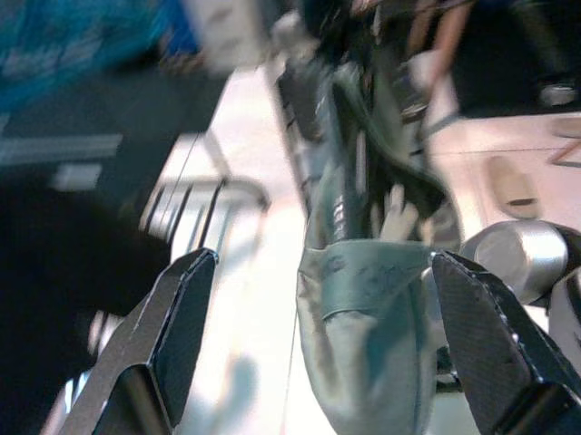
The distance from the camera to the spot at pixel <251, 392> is 86 cm.
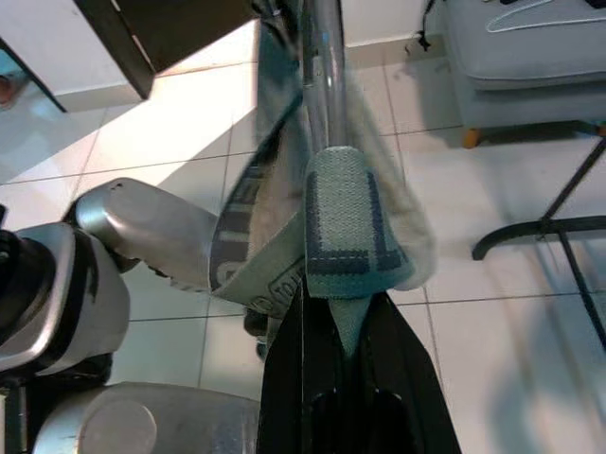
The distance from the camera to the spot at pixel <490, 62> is 78 cm.
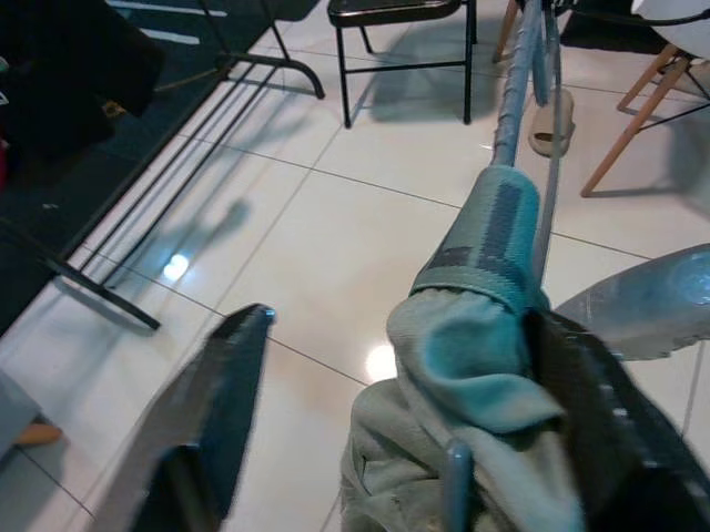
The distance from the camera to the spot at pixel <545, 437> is 8 cm.
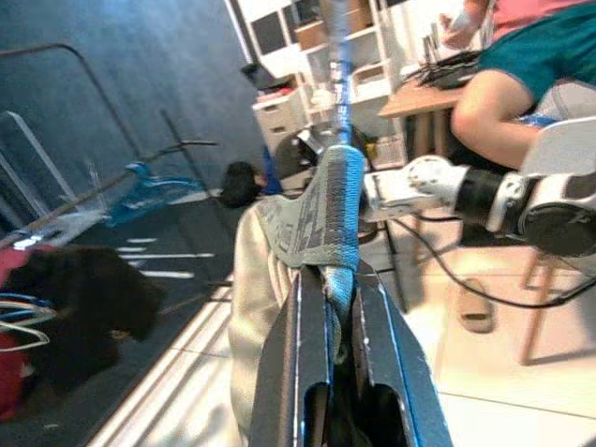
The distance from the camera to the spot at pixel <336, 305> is 8 cm.
